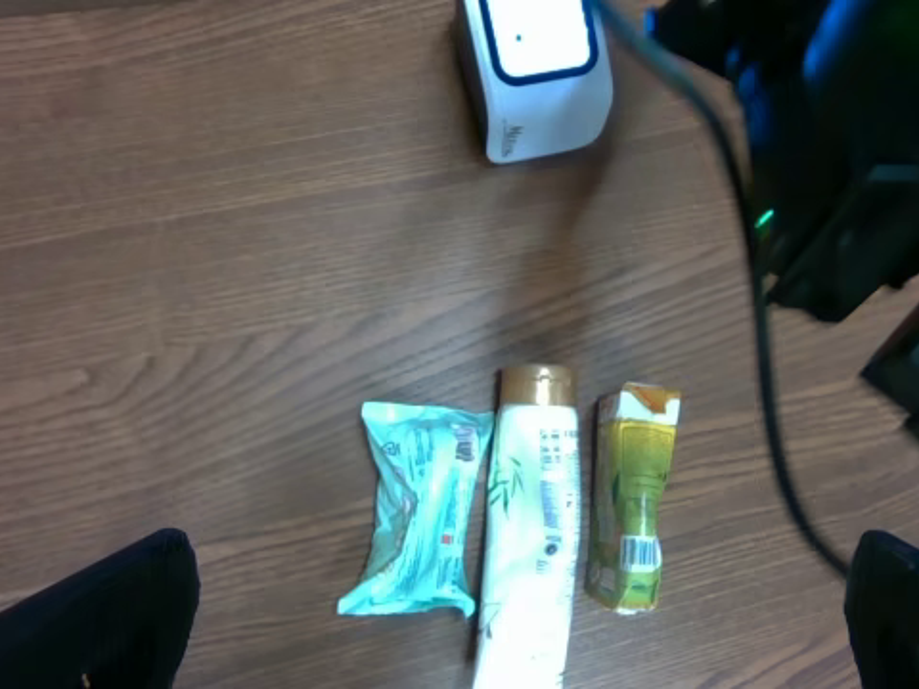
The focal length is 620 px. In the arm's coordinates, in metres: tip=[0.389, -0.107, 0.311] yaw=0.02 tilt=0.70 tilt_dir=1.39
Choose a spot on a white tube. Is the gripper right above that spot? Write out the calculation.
White tube: at (533, 527)
Going straight down, the gripper lands at: (431, 507)
Error right in the picture ≈ 0.060 m
Error up in the picture ≈ -0.011 m
Picture right, in the arm's axes = (cos(yaw), sin(yaw)) = (cos(0.02), sin(0.02)) = (1.000, 0.020)
Picture up, in the arm's axes = (-sin(yaw), cos(yaw)) = (-0.020, 1.000)
Move = error right × picture right + error up × picture up = 0.060 × (1.000, 0.020) + (-0.011) × (-0.020, 1.000) = (0.060, -0.010) m
New position = tip + move = (0.389, -0.107) + (0.060, -0.010) = (0.449, -0.117) m
Distance to move = √(0.060² + (-0.010)²) = 0.061 m
Lined up (within 0.02 m)? 0.061 ≥ 0.02, so no
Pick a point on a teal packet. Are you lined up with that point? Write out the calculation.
Teal packet: at (425, 439)
Going straight down, the gripper lands at: (431, 507)
Error right in the picture ≈ -0.005 m
Error up in the picture ≈ 0.040 m
Picture right, in the arm's axes = (cos(yaw), sin(yaw)) = (cos(0.02), sin(0.02)) = (1.000, 0.020)
Picture up, in the arm's axes = (-sin(yaw), cos(yaw)) = (-0.020, 1.000)
Move = error right × picture right + error up × picture up = -0.005 × (1.000, 0.020) + 0.040 × (-0.020, 1.000) = (-0.006, 0.040) m
New position = tip + move = (0.389, -0.107) + (-0.006, 0.040) = (0.383, -0.067) m
Distance to move = √((-0.006)² + 0.040²) = 0.040 m
Lined up (within 0.02 m)? 0.040 ≥ 0.02, so no
